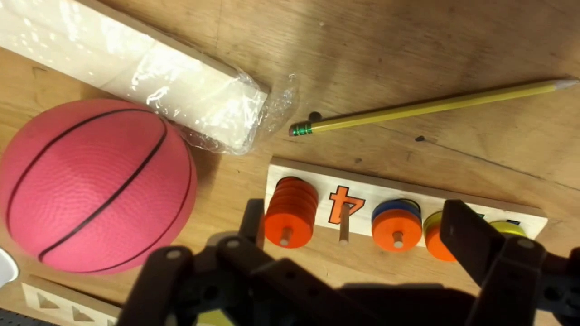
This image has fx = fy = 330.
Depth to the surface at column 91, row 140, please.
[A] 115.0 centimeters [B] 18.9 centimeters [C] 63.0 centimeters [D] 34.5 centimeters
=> B
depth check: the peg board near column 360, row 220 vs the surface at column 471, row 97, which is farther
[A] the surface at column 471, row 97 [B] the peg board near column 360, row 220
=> B
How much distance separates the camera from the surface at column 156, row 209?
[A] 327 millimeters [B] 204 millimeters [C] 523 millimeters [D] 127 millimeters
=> B
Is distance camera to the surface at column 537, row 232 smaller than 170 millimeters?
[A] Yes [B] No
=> B
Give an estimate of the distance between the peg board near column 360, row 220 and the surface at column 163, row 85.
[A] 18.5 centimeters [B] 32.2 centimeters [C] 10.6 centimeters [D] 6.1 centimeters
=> A
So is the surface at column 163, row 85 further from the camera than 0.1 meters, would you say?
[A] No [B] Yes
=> B
